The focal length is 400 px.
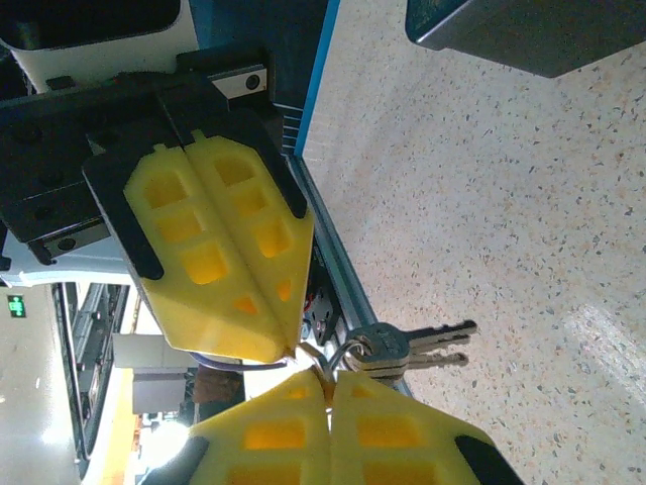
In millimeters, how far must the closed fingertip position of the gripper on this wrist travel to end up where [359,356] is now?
12

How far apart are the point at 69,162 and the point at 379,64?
366mm

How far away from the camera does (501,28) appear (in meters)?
0.162

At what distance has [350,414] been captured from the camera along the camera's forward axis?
69mm

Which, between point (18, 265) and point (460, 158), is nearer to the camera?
point (460, 158)

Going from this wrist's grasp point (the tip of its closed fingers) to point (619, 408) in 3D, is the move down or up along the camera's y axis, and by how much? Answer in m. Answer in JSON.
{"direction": "down", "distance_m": 0.033}

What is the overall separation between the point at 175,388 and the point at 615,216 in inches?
197.77

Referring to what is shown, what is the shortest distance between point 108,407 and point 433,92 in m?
5.742

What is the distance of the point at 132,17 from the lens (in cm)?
9.6

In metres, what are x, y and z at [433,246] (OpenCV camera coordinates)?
(0.082, 0.000, 0.296)

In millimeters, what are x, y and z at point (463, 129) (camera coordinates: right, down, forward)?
(97, -81, 273)

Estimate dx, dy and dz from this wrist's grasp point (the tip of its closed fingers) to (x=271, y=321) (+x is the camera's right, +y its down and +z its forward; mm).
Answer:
(-15, -15, 8)

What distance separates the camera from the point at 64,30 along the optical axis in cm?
9.0

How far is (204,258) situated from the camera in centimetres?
10.3

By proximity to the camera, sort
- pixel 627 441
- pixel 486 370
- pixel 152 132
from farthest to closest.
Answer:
pixel 486 370 → pixel 627 441 → pixel 152 132

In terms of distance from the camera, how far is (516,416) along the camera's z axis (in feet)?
0.694

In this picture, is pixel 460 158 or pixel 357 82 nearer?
pixel 460 158

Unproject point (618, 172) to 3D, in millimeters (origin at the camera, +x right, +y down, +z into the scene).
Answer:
(129, -33, 171)

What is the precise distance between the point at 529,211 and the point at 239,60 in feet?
0.549

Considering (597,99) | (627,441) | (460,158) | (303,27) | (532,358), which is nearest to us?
(627,441)

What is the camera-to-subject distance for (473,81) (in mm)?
267

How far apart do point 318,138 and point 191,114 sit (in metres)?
0.493

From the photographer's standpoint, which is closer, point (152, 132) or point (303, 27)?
point (152, 132)

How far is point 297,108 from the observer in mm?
724

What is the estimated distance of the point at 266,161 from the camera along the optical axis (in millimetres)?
117

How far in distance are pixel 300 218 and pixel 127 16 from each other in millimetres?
66

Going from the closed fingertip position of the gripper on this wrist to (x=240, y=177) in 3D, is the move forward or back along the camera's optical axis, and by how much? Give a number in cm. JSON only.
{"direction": "forward", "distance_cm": 2.4}
